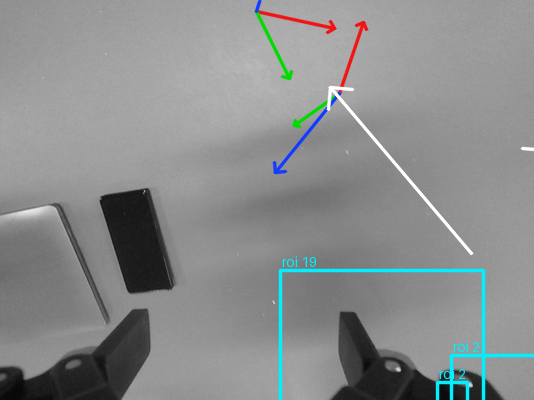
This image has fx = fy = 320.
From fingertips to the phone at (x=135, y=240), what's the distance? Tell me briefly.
Distance from the fingertips to the phone at (x=135, y=240): 14.2 inches.
